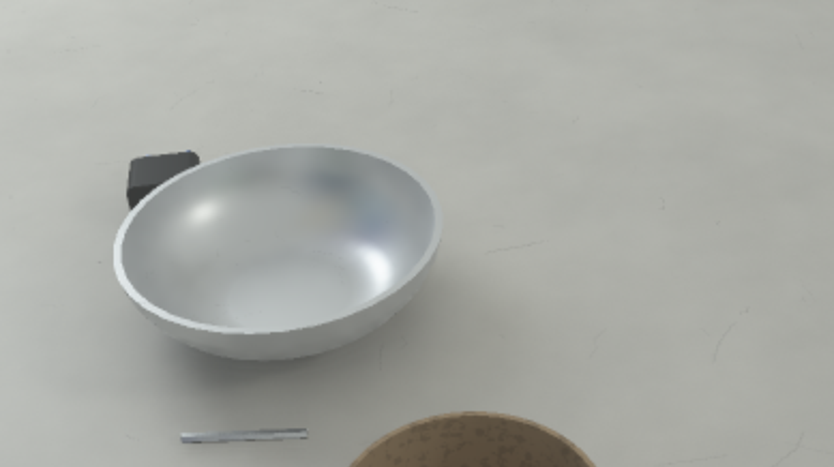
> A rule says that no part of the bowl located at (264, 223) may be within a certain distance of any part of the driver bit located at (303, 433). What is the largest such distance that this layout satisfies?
approximately 26 mm
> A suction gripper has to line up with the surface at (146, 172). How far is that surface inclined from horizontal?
approximately 0 degrees
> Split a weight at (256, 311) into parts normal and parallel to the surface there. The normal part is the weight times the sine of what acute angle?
approximately 90 degrees
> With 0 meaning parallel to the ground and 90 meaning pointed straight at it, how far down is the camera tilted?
approximately 35 degrees
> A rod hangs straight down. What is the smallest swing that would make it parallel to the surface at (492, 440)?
approximately 2 degrees
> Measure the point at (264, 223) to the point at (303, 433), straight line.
approximately 125 mm
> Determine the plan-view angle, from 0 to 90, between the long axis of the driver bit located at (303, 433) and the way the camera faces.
approximately 87 degrees
